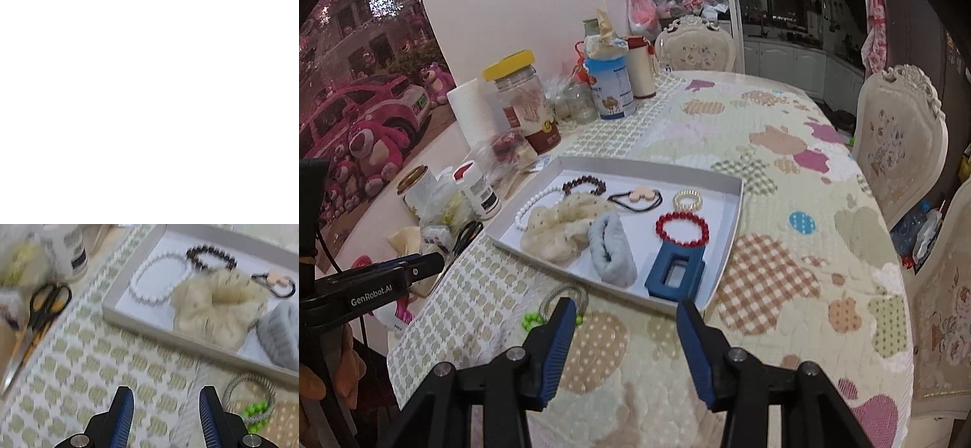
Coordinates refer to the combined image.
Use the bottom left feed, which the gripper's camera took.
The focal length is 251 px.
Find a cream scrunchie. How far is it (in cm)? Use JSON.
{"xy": [214, 308], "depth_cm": 27.1}
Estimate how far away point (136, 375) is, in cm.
26.0
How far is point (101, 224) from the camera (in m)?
0.380
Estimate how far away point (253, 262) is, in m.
0.370
